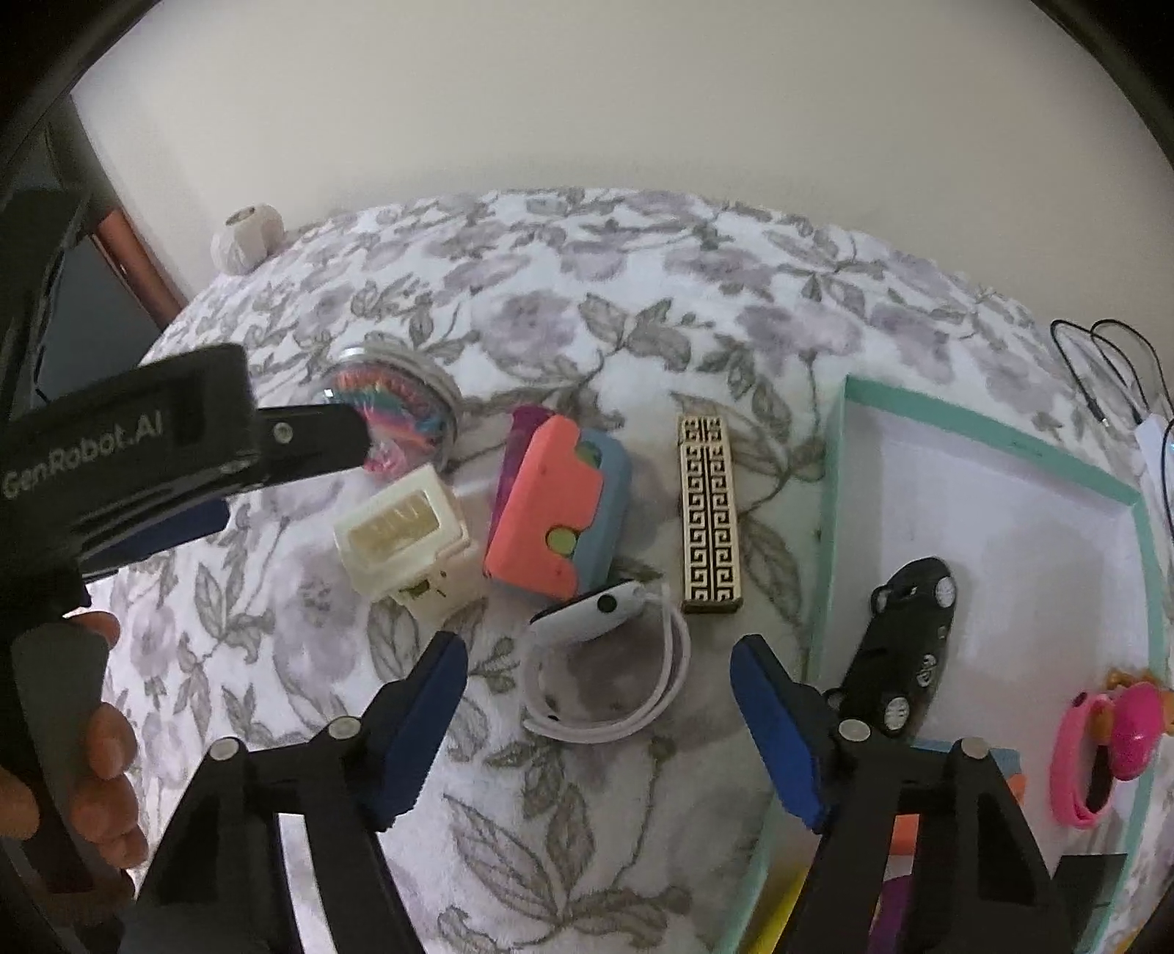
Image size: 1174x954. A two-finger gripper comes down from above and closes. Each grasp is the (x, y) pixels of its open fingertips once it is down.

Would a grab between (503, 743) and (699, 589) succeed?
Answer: No

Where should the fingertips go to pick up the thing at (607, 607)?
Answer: [[493, 697], [718, 616]]

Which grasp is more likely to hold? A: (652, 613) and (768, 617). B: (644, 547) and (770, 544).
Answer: B

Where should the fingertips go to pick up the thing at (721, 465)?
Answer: [[652, 512], [758, 511]]

